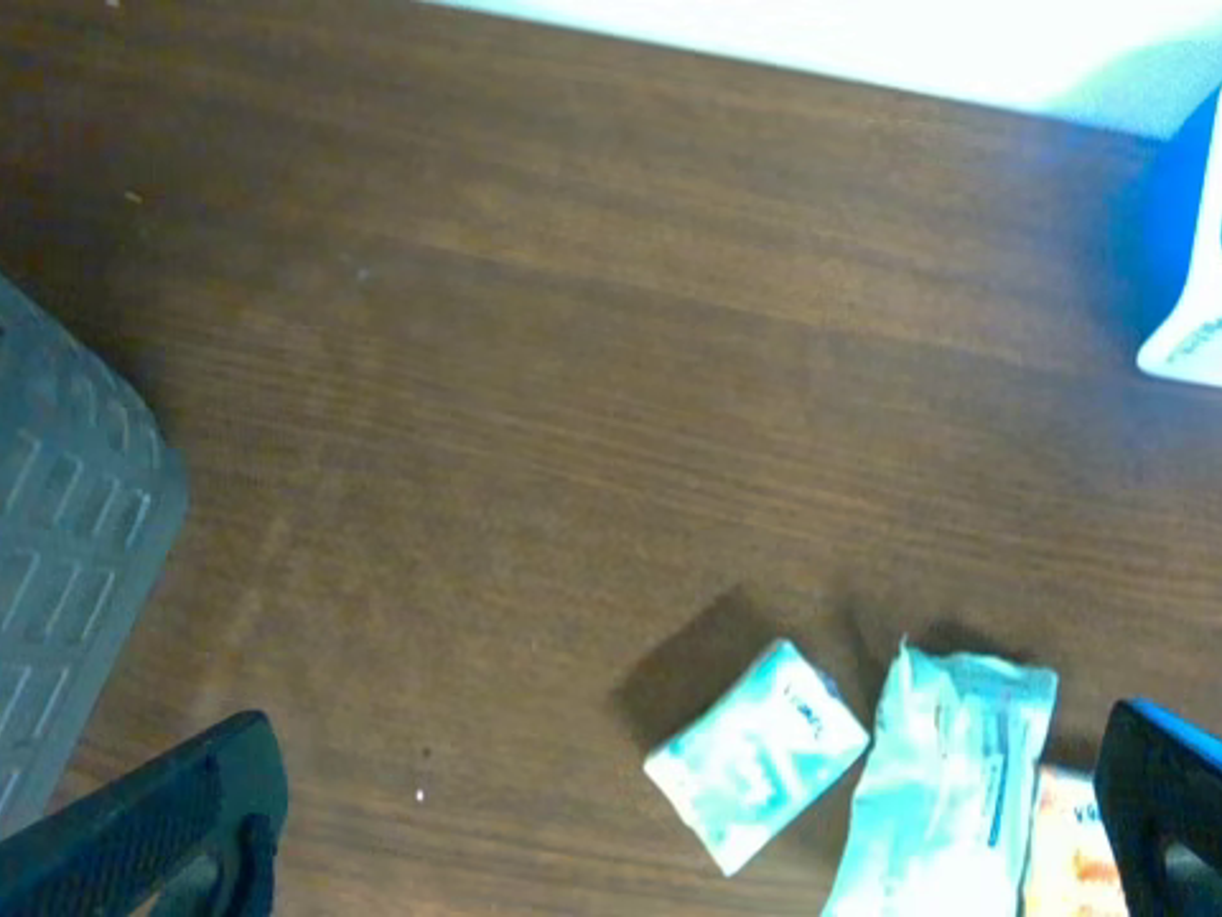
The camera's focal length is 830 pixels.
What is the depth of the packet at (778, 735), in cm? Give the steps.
Real size ≈ 7.7 cm
Endpoints: (683, 822), (833, 687)
Apparent size = sqrt((833 - 683)^2 + (822 - 687)^2) = 202 px
Depth = focal length * real size / apparent size = 830 * 7.7 / 202 = 31.6 cm
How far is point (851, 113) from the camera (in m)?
0.445
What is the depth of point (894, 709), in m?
0.319
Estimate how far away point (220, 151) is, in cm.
42.2
